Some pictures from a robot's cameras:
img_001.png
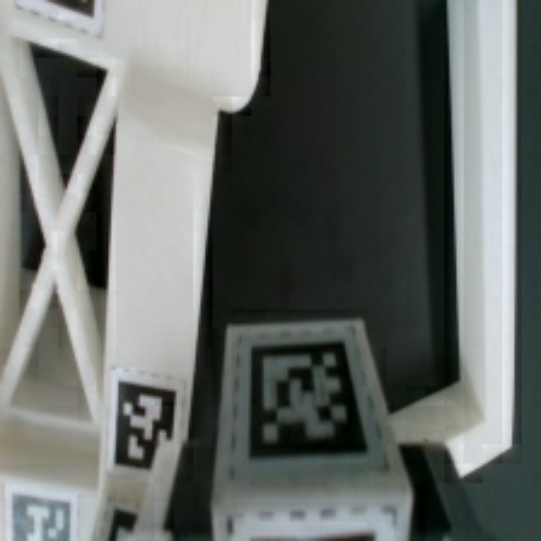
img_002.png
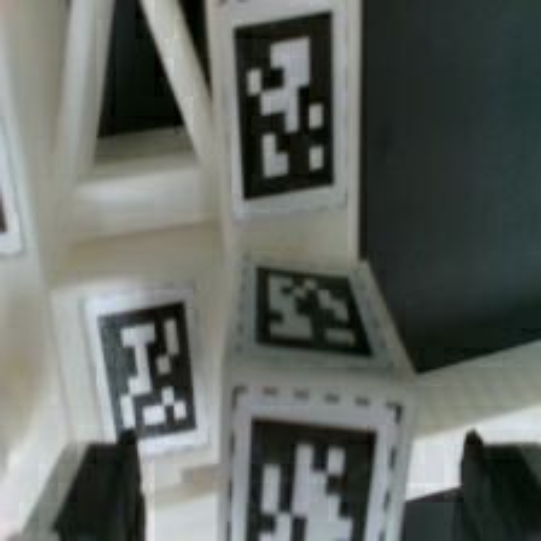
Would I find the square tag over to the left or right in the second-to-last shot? Left
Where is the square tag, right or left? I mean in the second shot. Left
